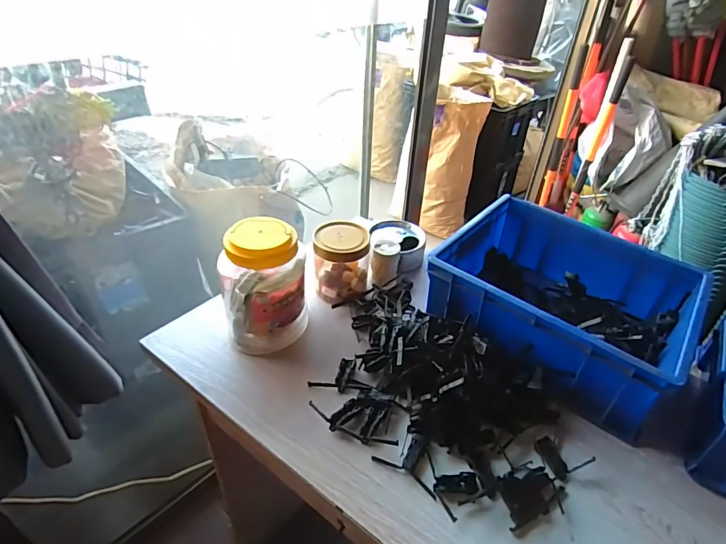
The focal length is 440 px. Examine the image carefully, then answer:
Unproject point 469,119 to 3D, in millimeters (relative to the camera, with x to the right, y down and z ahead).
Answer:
(470, -667, 1891)

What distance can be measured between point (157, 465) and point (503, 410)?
1060mm

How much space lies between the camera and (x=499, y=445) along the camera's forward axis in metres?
0.513

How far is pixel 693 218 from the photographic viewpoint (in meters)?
1.338

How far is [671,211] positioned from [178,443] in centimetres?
170.5

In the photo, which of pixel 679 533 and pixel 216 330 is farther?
pixel 216 330

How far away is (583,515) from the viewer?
18.01 inches

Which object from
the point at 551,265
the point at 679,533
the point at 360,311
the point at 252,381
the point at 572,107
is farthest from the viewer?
the point at 572,107

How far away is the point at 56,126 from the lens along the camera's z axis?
0.829 meters

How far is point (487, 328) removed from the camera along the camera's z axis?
0.582 metres

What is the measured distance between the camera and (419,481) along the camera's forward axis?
0.487m

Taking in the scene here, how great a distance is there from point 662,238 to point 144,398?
1.708m

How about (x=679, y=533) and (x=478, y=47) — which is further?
(x=478, y=47)

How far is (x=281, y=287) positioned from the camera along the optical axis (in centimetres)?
58.1

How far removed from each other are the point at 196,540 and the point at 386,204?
1947mm

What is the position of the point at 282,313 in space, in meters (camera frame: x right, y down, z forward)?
(-0.103, 0.054, 0.601)

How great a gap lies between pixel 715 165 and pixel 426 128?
0.965 m

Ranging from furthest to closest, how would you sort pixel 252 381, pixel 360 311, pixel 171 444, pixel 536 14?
pixel 536 14 → pixel 171 444 → pixel 360 311 → pixel 252 381

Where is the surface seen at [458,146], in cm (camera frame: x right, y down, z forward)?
(43.5, -56.3, 194.7)

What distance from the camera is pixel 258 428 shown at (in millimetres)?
539

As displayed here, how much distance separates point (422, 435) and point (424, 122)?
0.837 metres

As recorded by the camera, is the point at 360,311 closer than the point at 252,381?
No

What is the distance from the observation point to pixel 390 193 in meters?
2.631
